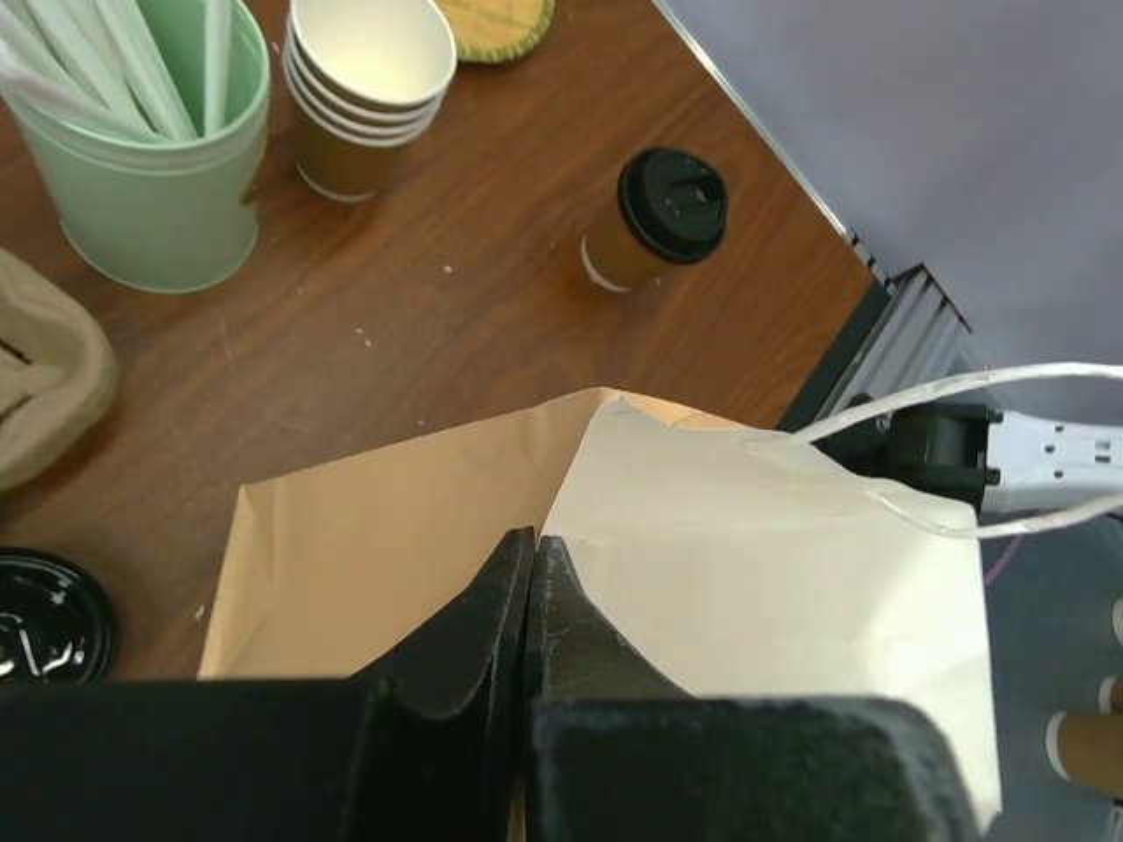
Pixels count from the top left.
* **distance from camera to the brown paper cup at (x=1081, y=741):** 67 cm
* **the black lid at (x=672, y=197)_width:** 8 cm
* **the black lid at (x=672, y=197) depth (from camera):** 48 cm
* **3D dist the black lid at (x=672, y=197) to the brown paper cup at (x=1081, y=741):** 67 cm
